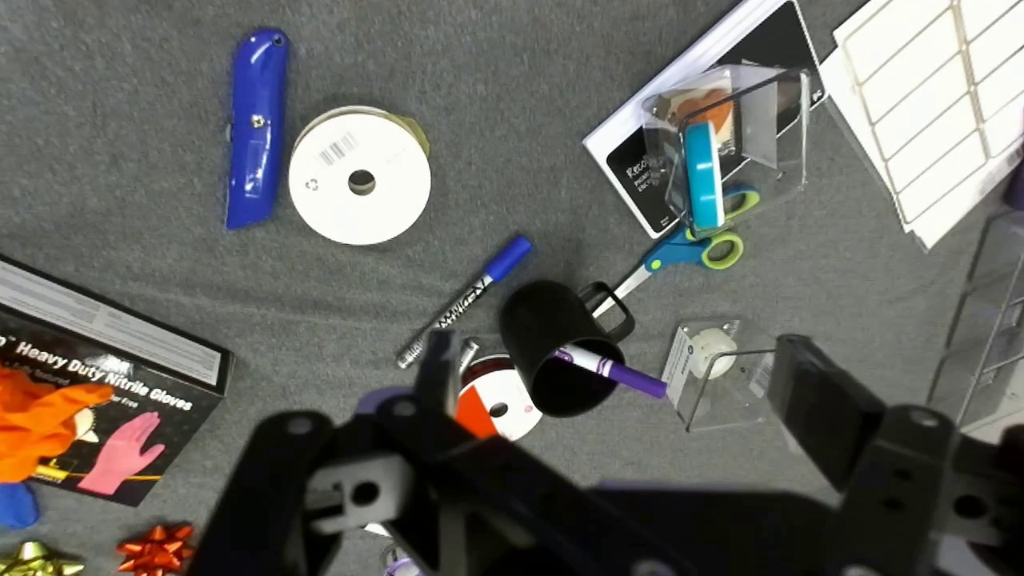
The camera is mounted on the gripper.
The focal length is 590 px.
<question>If something is placed just right of the black mug in the picture, is it on the side of the black mug that faces the white disc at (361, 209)?</question>
<answer>No</answer>
<question>In the camera's view, which way would the white disc need to slide to line up with the black mug: right or left?</question>
<answer>Right</answer>
